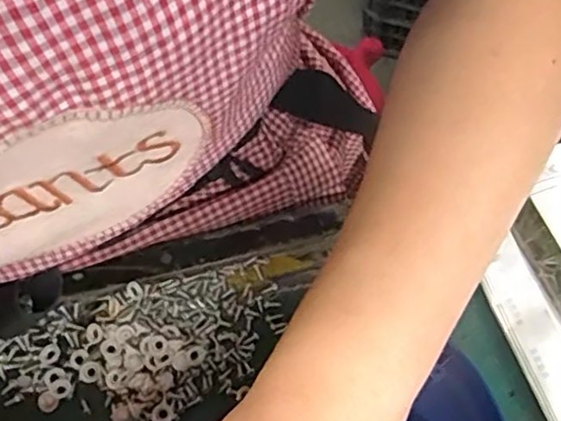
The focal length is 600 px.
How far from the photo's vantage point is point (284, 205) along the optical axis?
34.2cm

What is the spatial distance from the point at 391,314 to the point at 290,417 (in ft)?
0.151

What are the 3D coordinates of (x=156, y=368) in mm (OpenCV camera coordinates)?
(-59, 77, 295)

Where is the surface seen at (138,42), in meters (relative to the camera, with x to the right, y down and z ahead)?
(-0.040, -0.048, 0.179)

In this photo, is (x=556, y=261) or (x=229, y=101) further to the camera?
(x=556, y=261)

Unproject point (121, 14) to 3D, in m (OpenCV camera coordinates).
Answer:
(-0.042, -0.053, 0.170)

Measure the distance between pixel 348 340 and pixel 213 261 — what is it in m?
0.142

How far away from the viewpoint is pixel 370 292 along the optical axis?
197 mm

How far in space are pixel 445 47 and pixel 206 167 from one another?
117 mm

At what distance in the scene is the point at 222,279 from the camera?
31.6cm

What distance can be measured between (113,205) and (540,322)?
0.205 m

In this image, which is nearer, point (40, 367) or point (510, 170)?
point (510, 170)

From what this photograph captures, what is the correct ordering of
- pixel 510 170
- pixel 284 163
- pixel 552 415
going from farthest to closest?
pixel 284 163 > pixel 552 415 > pixel 510 170

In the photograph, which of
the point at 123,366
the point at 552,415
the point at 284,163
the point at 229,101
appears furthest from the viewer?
the point at 284,163

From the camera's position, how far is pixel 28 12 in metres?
0.158

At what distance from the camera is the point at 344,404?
18.7 centimetres

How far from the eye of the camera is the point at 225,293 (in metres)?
0.313

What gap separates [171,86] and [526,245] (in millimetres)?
202

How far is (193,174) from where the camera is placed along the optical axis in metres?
0.273

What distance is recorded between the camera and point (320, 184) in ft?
1.139

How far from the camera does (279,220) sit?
32.7cm

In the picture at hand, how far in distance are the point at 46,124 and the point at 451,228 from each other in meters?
0.134

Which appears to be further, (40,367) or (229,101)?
(40,367)
